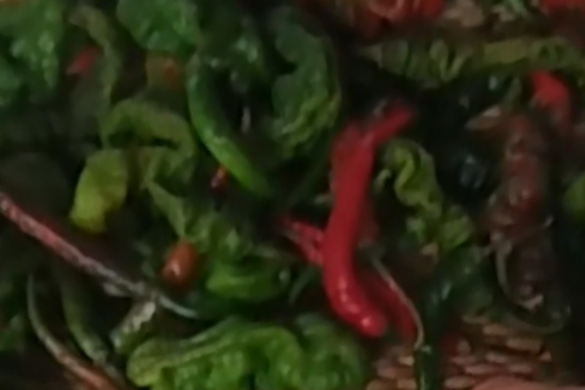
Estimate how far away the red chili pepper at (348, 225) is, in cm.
41.7
